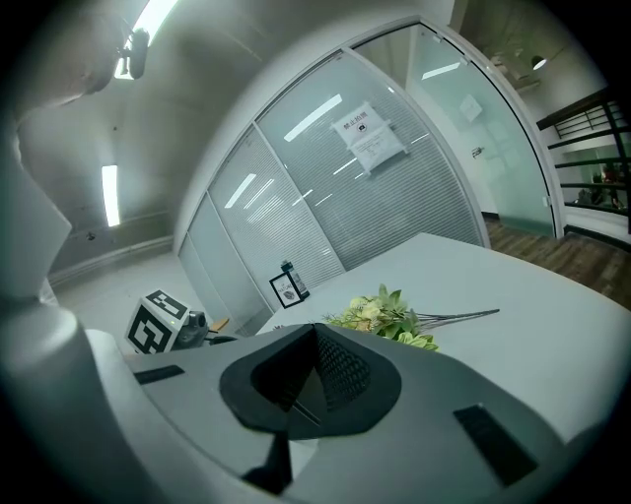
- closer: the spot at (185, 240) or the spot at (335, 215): The spot at (335, 215)
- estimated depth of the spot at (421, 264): 46.3 centimeters
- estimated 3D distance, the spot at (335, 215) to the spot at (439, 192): 77.8 centimeters
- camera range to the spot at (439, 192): 81.1 centimeters
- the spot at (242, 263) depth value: 175.1 centimeters
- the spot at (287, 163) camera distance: 118.7 centimeters
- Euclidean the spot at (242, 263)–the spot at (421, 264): 183.2 centimeters
